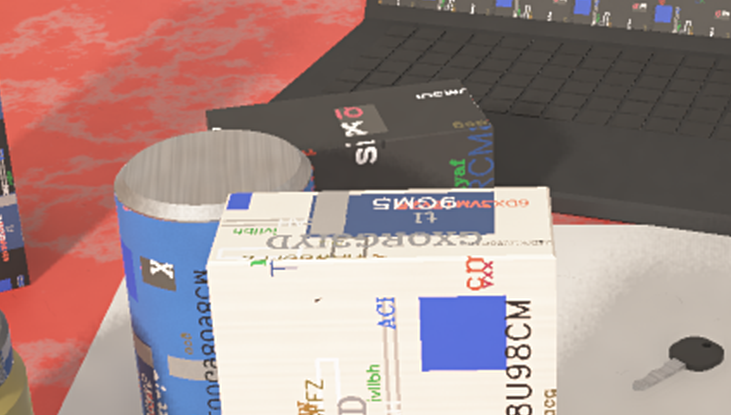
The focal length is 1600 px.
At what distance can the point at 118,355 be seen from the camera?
699mm

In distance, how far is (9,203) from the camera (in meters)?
0.74

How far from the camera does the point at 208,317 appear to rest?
1.943 ft

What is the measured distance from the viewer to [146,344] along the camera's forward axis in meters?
0.61

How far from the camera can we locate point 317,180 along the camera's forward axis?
0.72 meters

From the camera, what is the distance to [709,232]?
30.17 inches

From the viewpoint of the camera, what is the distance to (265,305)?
39.9 centimetres

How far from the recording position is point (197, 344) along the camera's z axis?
598mm

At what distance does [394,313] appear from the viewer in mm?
398
